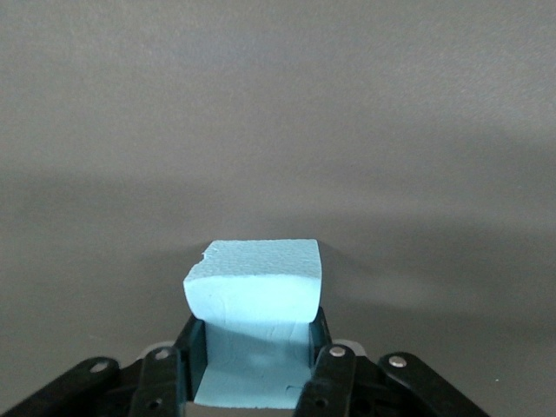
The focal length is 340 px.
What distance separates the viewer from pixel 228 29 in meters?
0.172

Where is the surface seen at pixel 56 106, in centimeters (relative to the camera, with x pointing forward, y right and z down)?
(18.3, -12.3, -5.8)

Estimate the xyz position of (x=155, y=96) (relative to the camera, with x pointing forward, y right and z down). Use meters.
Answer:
(0.180, -0.067, -0.062)

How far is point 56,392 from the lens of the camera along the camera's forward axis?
0.317ft

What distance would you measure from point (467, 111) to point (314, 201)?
0.092 m

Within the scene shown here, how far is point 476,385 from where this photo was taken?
0.208 m

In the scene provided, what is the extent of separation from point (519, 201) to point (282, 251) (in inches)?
5.24

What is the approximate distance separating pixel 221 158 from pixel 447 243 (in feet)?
0.444

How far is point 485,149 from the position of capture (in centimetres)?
17.8

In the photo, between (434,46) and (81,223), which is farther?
(81,223)

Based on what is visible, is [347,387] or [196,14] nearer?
[347,387]

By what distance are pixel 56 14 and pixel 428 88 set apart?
0.642 feet

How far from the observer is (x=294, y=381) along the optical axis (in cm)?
14.8

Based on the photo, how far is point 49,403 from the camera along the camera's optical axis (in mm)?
92

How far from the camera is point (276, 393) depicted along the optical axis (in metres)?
0.149

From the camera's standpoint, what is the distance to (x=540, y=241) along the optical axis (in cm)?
18.7

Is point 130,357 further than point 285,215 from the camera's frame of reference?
Yes

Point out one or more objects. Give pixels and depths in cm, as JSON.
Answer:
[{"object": "blue block", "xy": [255, 290], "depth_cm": 14.1}]
